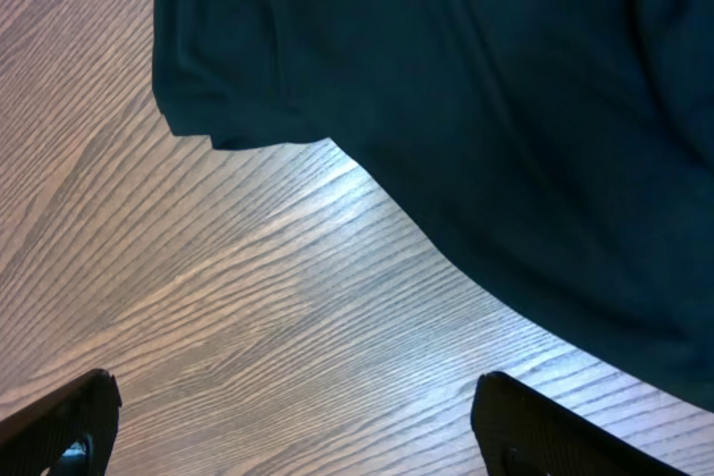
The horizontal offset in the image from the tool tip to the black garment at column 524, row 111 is 11.8 cm right.
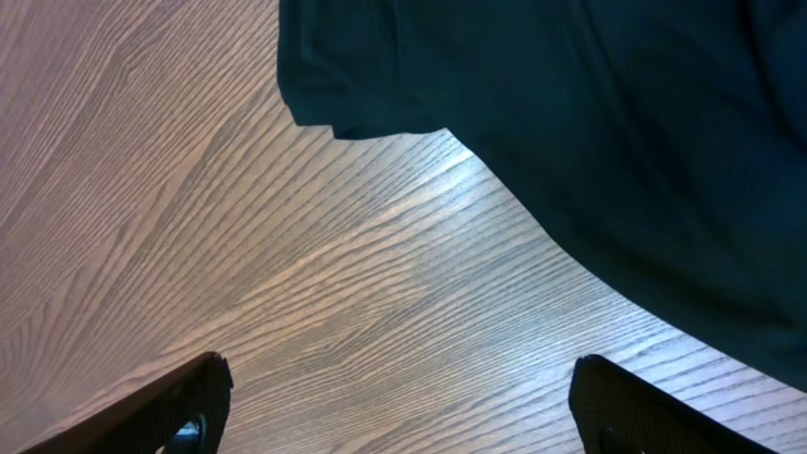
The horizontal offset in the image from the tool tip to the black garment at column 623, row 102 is 11.9 cm right.
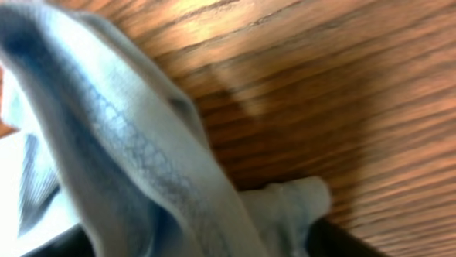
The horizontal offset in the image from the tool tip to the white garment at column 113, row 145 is 2.9 cm left.
